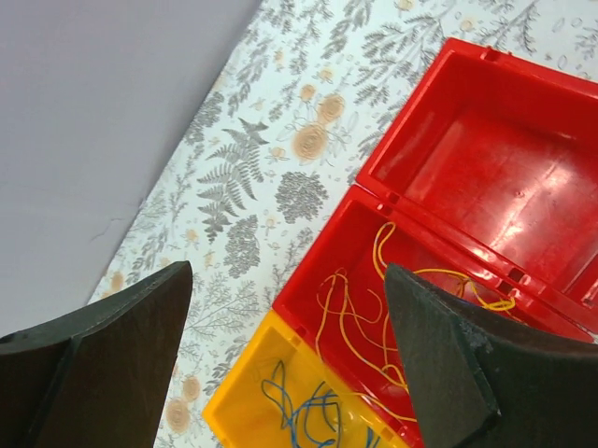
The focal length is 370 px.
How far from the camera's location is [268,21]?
1.468ft

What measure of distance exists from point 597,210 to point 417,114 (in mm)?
145

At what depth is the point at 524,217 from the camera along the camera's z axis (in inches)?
11.04

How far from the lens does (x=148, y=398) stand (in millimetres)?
106

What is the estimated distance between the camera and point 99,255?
0.533 m

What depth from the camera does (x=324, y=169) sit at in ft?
1.246

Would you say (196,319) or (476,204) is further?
(196,319)

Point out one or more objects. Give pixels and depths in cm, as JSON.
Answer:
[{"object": "red bin", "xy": [486, 159], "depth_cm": 30.0}, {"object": "yellow bin", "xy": [238, 386], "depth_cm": 31.8}]

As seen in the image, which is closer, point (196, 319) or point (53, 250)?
point (196, 319)

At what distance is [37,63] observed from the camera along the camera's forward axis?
34.8 cm

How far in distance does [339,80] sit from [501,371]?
36.5 cm

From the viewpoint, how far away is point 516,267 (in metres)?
0.214

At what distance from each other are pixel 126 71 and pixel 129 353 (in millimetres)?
403

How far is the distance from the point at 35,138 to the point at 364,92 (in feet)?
1.145

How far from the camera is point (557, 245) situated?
26.7 cm

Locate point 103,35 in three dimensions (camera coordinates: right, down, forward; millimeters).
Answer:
(-193, -197, 371)

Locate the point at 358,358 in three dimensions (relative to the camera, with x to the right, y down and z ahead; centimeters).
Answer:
(5.2, 10.2, 28.5)

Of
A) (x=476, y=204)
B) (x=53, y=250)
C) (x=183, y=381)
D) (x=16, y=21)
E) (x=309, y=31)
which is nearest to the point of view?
(x=476, y=204)
